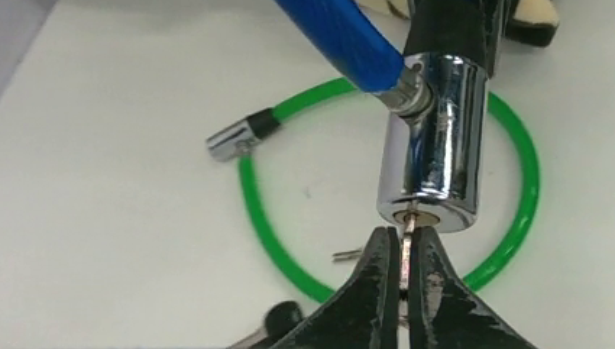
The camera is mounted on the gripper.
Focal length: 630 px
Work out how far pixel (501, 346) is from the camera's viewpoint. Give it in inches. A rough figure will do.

3 inches from the camera.

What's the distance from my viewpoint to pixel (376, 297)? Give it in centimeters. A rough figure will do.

Around 10 centimeters.

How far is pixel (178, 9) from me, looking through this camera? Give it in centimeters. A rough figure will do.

Close to 64 centimeters.

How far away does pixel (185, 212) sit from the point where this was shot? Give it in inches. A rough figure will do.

It's roughly 20 inches from the lens.

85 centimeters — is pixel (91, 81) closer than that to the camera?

Yep.

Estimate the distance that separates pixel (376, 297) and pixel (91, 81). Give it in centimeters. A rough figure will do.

About 60 centimeters.

